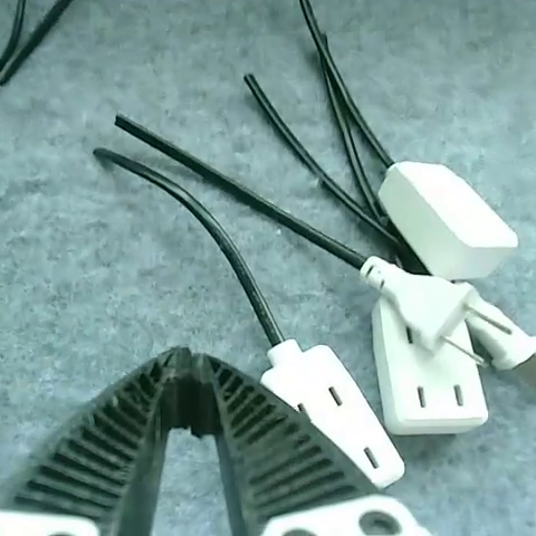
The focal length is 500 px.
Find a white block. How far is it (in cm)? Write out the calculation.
Pixel: (446, 219)
Opposite edges: (389, 168), (491, 270)
Size in pixels = sqrt((491 - 389)^2 + (270 - 168)^2) = 144 px
True size: about 5.6 cm
Depth = focal length * true size / size in pixels = 500 * 5.6 / 144 = 19.4 cm
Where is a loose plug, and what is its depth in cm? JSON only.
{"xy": [427, 299], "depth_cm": 17.1}
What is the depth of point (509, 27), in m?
0.257
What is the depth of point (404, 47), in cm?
25.4
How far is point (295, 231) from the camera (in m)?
0.214
